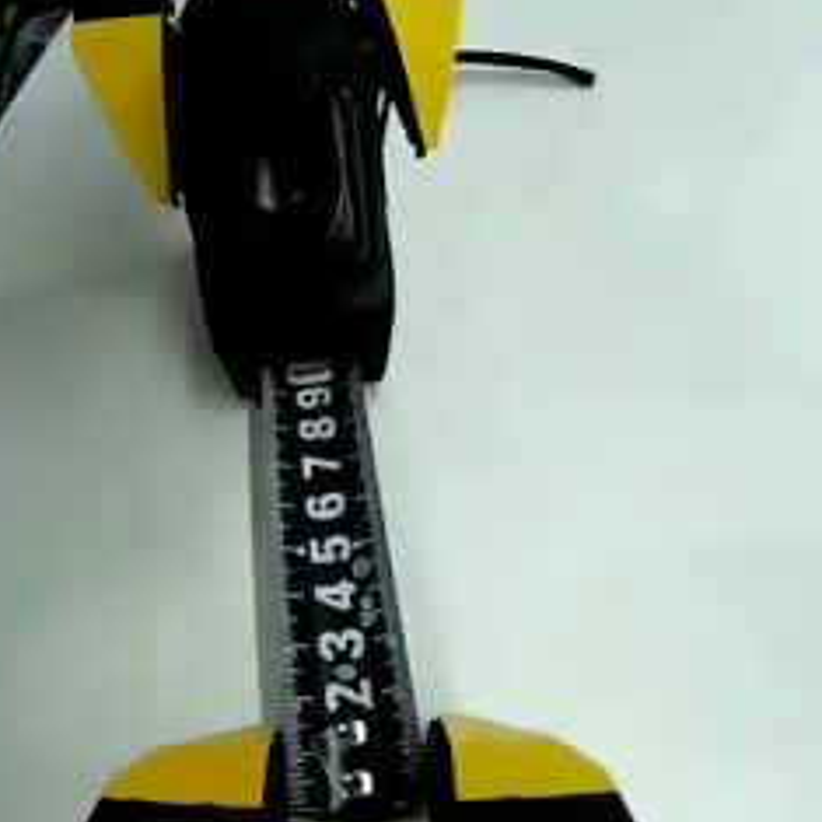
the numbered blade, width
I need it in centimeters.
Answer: 2.4 centimetres
